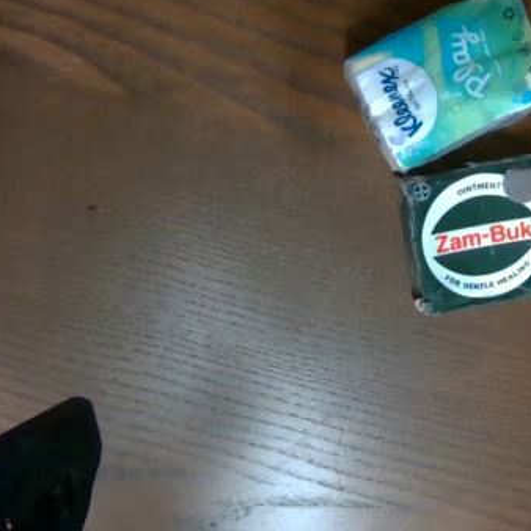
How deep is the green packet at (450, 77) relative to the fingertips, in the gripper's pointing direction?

14.2 cm.

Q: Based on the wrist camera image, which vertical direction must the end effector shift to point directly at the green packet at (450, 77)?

That's a move up.

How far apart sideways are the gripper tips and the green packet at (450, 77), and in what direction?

Looks like 4.4 cm right.

